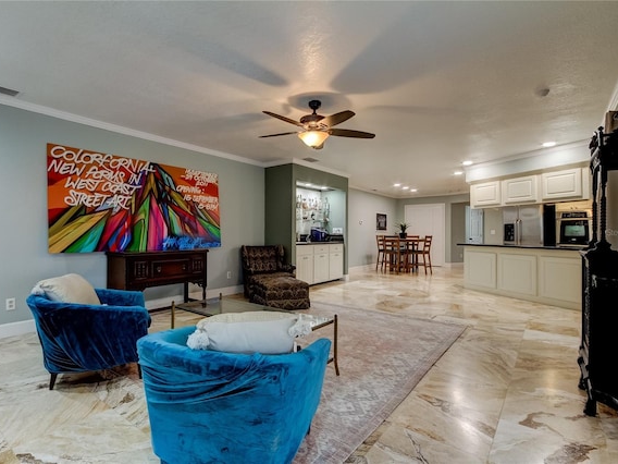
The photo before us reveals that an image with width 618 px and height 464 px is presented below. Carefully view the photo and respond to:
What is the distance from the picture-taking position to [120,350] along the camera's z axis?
2.29 m

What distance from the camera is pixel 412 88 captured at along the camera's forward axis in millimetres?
3117

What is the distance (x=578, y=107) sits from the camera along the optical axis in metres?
3.61

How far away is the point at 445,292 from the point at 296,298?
10.4ft

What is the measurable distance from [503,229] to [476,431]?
5.61 m

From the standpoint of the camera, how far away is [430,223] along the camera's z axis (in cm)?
1122

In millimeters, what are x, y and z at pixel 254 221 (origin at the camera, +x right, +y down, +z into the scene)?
(-1074, -201, 6158)

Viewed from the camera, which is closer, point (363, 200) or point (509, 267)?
point (509, 267)

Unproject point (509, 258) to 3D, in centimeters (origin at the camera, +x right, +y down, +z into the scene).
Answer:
(350, 47, 574)

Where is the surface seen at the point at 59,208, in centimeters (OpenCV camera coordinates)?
(-290, -27, 360)

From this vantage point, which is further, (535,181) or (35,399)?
(535,181)

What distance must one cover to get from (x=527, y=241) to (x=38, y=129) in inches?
304

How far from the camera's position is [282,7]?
198 cm

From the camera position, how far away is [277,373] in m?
1.20

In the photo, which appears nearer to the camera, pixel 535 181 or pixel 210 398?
pixel 210 398

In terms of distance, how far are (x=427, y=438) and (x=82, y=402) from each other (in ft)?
7.20

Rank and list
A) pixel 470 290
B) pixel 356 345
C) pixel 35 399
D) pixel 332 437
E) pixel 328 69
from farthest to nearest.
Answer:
pixel 470 290 > pixel 356 345 > pixel 328 69 > pixel 35 399 > pixel 332 437

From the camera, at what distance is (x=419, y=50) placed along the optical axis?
97.6 inches

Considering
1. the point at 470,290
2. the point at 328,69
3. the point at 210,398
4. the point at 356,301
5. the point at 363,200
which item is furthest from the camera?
the point at 363,200

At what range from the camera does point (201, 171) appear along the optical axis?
520 cm

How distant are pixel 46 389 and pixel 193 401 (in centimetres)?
180

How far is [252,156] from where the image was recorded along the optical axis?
5784 mm

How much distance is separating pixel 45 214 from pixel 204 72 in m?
2.53
